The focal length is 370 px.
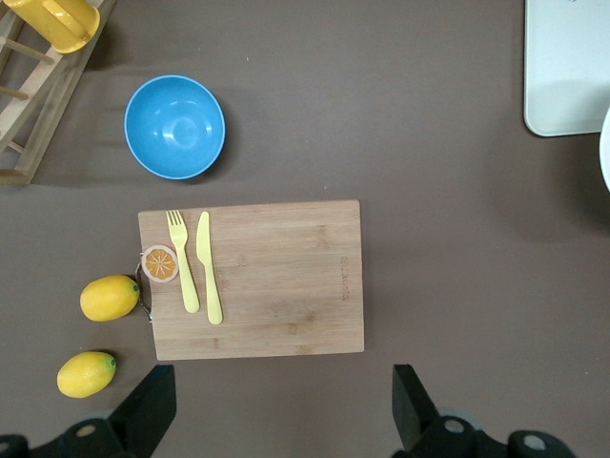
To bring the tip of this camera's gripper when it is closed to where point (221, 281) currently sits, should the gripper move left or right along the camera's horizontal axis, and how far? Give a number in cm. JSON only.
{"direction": "left", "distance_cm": 12.1}

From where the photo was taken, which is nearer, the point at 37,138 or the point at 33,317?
the point at 37,138

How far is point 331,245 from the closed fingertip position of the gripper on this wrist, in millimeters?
393

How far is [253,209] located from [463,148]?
324 millimetres

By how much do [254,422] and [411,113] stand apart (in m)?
0.549

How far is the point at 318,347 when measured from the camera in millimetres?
576

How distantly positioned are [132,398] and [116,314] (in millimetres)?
479

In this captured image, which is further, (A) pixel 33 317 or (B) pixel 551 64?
(A) pixel 33 317

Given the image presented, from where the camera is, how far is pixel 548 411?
0.601m

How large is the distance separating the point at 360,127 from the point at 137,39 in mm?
345

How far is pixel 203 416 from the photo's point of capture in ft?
2.004

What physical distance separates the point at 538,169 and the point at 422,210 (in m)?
0.180

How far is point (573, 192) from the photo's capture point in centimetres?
54.9

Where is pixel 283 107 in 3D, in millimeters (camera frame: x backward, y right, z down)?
(-537, -36, -183)

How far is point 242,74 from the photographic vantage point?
0.531 meters

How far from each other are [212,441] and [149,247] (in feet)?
1.126

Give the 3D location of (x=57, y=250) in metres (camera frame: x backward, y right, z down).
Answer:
(-0.573, -0.392, 0.027)

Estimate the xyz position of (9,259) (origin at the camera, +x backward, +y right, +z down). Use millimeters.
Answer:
(-576, -471, 41)

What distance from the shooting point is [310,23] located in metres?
0.520

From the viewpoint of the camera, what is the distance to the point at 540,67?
522 mm

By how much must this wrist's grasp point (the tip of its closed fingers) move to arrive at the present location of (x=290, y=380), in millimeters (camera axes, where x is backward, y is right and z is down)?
(-435, -19, 177)

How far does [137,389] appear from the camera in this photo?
0.419ft

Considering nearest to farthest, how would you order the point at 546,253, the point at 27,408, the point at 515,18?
the point at 515,18 → the point at 546,253 → the point at 27,408

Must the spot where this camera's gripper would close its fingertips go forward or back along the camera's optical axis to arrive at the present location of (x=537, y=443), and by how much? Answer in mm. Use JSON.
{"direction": "back", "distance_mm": 71}

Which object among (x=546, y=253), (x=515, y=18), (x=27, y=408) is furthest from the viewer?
(x=27, y=408)

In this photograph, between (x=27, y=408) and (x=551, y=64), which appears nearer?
(x=551, y=64)

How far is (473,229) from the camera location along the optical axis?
559mm
